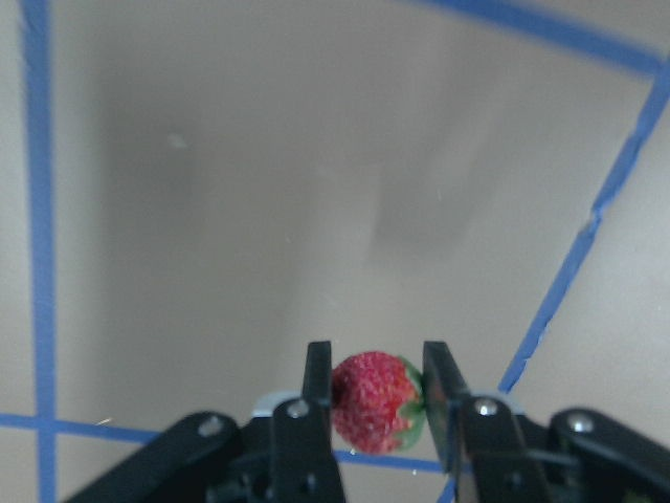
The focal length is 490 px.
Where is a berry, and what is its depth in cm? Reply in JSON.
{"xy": [373, 400], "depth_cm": 15.4}
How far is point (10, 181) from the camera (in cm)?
19.5
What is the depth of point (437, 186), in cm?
21.3
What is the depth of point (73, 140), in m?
0.190
